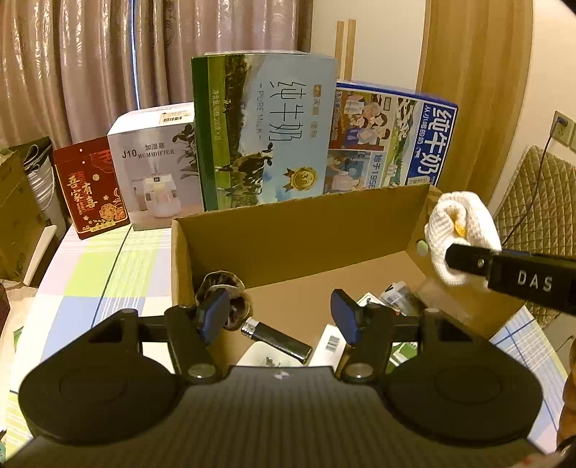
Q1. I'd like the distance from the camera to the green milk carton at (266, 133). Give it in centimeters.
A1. The green milk carton at (266, 133) sits about 37.3cm away.

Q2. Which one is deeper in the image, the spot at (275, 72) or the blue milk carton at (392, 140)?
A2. The blue milk carton at (392, 140).

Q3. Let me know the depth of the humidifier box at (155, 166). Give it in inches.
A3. 14.2in.

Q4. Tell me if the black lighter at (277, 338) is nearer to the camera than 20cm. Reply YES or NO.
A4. NO

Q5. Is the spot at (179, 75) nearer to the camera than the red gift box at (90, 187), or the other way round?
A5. It looks like the red gift box at (90, 187) is nearer.

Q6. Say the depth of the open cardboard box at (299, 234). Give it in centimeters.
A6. Maybe 31.1cm.

